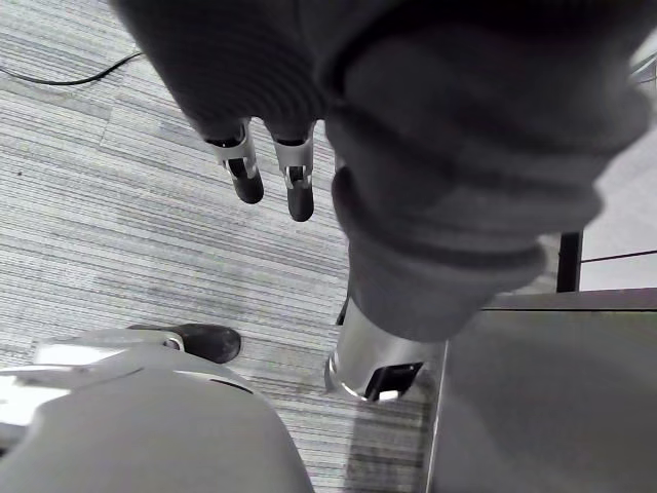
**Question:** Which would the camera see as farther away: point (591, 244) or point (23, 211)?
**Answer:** Point (591, 244).

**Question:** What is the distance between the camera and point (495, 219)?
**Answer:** 56mm.

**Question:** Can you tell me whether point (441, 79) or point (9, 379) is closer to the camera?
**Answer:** Point (441, 79).

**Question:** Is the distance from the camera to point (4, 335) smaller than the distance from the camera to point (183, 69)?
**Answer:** No.

